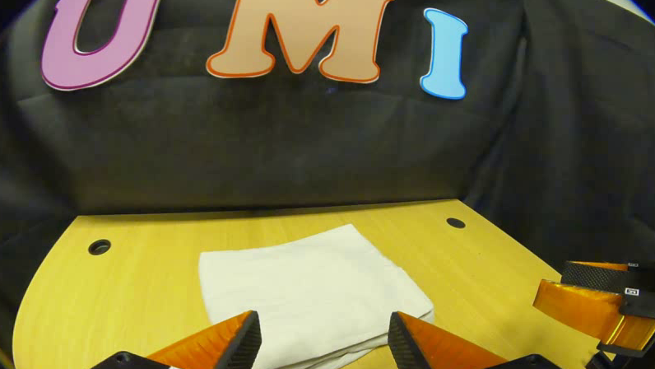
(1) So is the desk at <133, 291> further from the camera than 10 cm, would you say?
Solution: yes
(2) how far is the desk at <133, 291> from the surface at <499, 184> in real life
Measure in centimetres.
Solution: 100.3 cm
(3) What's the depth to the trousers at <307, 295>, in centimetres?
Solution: 32.5 cm
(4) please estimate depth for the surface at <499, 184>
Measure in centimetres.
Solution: 74.2 cm
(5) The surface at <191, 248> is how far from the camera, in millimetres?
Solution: 419 mm
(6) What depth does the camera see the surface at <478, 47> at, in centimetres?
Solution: 52.9 cm
